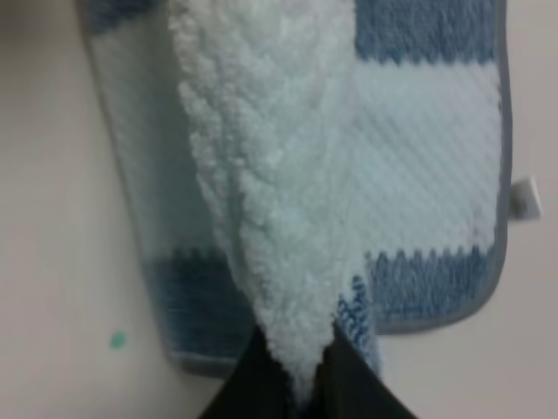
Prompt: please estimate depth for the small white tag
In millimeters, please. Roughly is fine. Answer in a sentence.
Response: The range from the camera to the small white tag is 246 millimetres.

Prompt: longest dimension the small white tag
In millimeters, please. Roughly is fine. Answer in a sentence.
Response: End to end, the small white tag spans about 19 millimetres.

